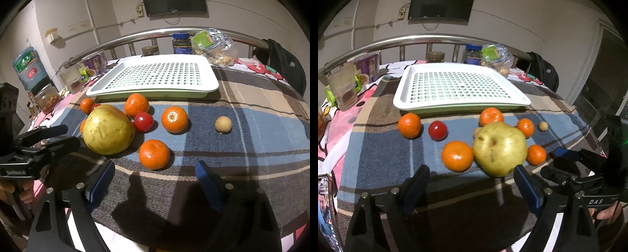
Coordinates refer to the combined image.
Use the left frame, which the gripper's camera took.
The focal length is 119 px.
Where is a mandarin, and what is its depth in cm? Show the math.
Pixel: (174, 118)
Opposite edges: (170, 106), (179, 132)
Apparent size = √((179 − 170)² + (132 − 106)²) = 28 px
True size ≈ 3.9 cm
Depth = focal length × true size / apparent size = 119 × 3.9 / 28 = 16.6 cm
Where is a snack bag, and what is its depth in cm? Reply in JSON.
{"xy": [213, 46], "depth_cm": 31.2}
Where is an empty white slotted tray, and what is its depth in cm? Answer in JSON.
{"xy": [211, 85], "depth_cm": 19.2}
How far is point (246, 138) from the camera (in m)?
0.144
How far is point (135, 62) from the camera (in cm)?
40.7
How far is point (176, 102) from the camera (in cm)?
22.7
